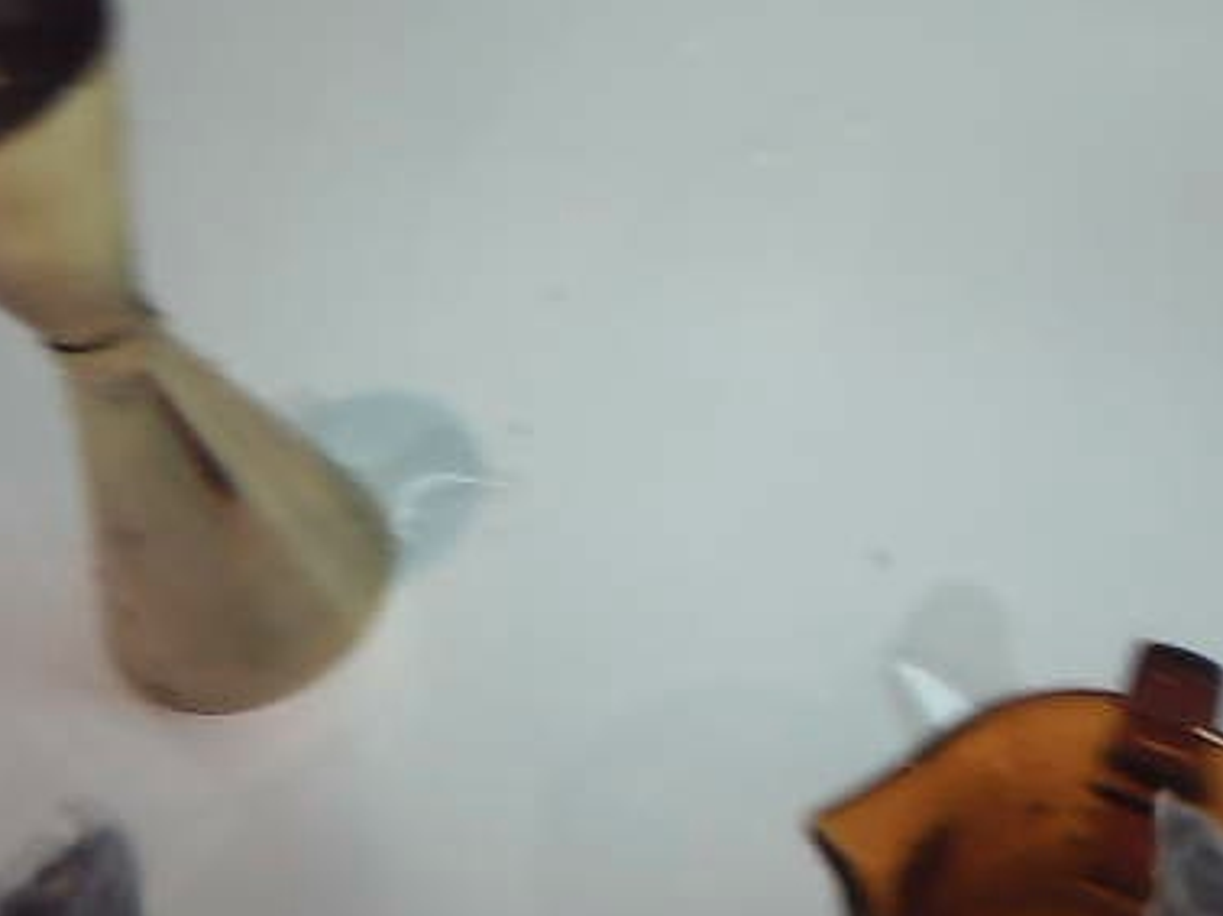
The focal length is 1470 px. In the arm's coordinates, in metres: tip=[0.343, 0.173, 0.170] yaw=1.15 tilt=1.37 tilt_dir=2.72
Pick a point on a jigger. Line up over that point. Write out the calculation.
Jigger: at (85, 370)
Going straight down, the gripper lands: below the picture
Gap right in the picture ≈ -0.097 m
Gap up in the picture ≈ 0.102 m
Picture right, in the arm's axes = (cos(yaw), sin(yaw)) = (cos(1.15), sin(1.15)) = (0.408, 0.913)
Picture up, in the arm's axes = (-sin(yaw), cos(yaw)) = (-0.913, 0.408)
Move = gap right * picture right + gap up * picture up = -0.097 * (0.408, 0.913) + 0.102 * (-0.913, 0.408) = (-0.133, -0.047) m
New position = tip + move = (0.343, 0.173) + (-0.133, -0.047) = (0.210, 0.126) m
Distance to move = sqrt((-0.133)^2 + (-0.047)^2) = 0.141 m
Lined up before moving (within 0.02 m)? 0.141 >= 0.02, so no
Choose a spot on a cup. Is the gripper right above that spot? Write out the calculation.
Cup: at (1024, 891)
Going straight down, the gripper lands: below the picture
Gap right in the picture ≈ 0.036 m
Gap up in the picture ≈ 0.040 m
Picture right, in the arm's axes = (cos(yaw), sin(yaw)) = (cos(1.15), sin(1.15)) = (0.408, 0.913)
Picture up, in the arm's axes = (-sin(yaw), cos(yaw)) = (-0.913, 0.408)
Move = gap right * picture right + gap up * picture up = 0.036 * (0.408, 0.913) + 0.040 * (-0.913, 0.408) = (-0.022, 0.049) m
New position = tip + move = (0.343, 0.173) + (-0.022, 0.049) = (0.321, 0.222) m
Distance to move = sqrt((-0.022)^2 + 0.049^2) = 0.054 m
Lined up (within 0.02 m)? 0.054 >= 0.02, so no
